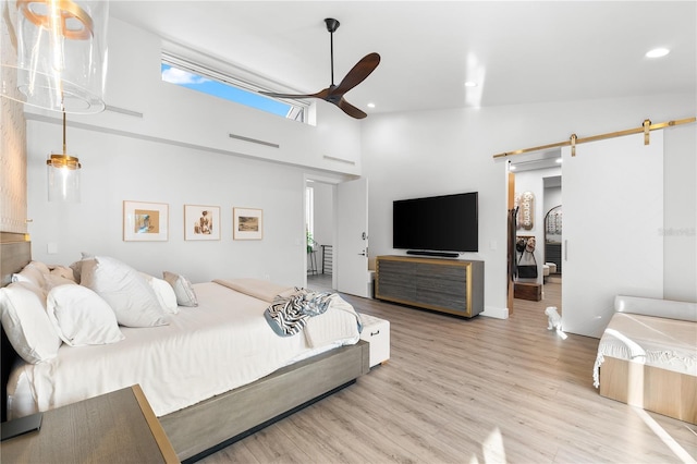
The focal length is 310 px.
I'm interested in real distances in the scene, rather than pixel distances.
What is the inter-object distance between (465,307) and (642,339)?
206 centimetres

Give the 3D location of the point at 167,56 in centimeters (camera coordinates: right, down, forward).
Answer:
(-232, -225, 396)

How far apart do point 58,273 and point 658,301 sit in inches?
212

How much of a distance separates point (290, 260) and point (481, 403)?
3790 millimetres

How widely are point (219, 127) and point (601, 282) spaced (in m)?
5.16

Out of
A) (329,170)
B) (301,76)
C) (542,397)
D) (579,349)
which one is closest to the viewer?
(542,397)

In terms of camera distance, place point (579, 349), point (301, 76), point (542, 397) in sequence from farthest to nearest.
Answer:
point (301, 76) → point (579, 349) → point (542, 397)

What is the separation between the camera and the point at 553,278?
8.00 meters

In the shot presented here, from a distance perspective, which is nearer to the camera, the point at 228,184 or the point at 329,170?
the point at 228,184

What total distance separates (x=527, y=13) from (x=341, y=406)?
3.34 m

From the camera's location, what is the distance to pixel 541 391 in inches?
95.5

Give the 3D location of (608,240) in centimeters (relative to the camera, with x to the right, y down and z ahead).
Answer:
(294, 9, 351)

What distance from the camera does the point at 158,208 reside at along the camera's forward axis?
400cm

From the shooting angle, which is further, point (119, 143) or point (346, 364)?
point (119, 143)

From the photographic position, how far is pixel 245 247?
486 cm

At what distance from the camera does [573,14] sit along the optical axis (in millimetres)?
2389

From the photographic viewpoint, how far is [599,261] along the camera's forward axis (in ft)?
11.7

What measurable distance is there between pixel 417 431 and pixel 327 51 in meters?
3.72

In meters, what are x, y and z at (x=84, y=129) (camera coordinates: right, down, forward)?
(-2.97, -1.16, 3.48)

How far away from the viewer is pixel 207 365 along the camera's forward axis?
5.67 ft

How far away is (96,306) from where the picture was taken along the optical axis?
158cm

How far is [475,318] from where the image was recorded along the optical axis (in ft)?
14.7

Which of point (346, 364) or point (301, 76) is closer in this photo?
point (346, 364)
